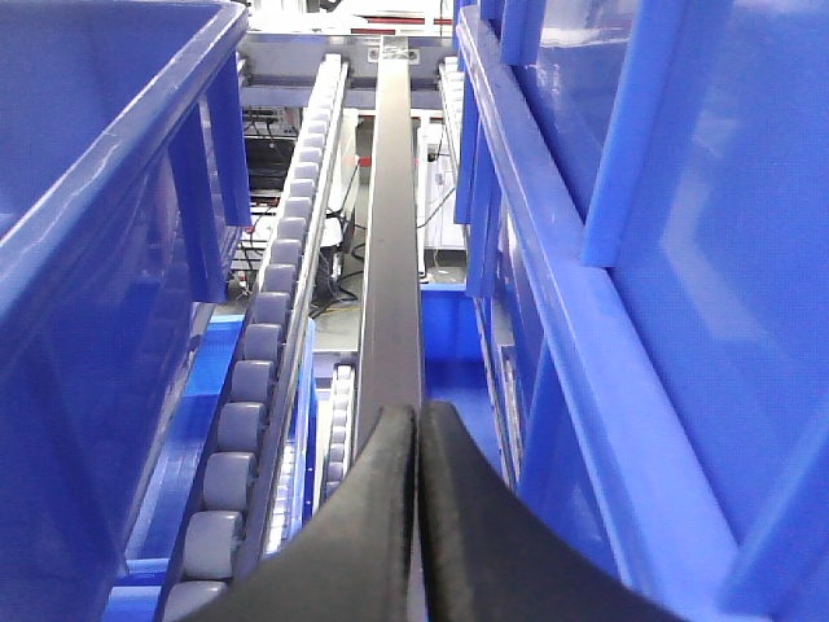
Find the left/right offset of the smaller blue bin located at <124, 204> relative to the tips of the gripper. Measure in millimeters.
left 108 millimeters
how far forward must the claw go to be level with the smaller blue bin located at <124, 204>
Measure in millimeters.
140 millimeters
